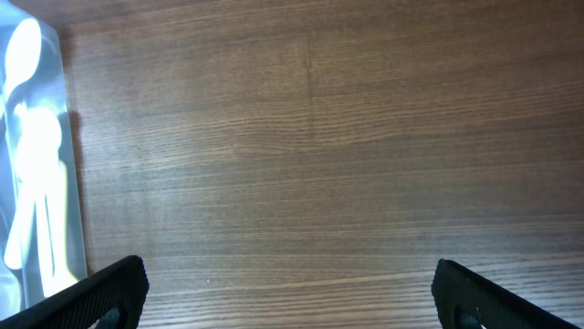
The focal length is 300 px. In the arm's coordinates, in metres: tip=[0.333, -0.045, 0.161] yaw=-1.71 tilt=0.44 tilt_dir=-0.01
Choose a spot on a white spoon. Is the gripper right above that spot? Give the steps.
White spoon: at (23, 49)
Spot straight below the gripper: (301, 203)
Gap right in the image: about -0.260 m
Gap up in the image: about 0.140 m
Image right, in the arm's axes = (cos(yaw), sin(yaw)) = (cos(-1.71), sin(-1.71)) = (-0.139, -0.990)
Image up, in the arm's axes = (-sin(yaw), cos(yaw)) = (0.990, -0.139)
Move = gap right * image right + gap up * image up = -0.260 * (-0.139, -0.990) + 0.140 * (0.990, -0.139) = (0.175, 0.238) m
New position = tip + move = (0.333, -0.045) + (0.175, 0.238) = (0.508, 0.193) m
Length of the move = sqrt(0.175^2 + 0.238^2) = 0.295 m
Lined up (within 0.02 m)? 0.295 >= 0.02, so no
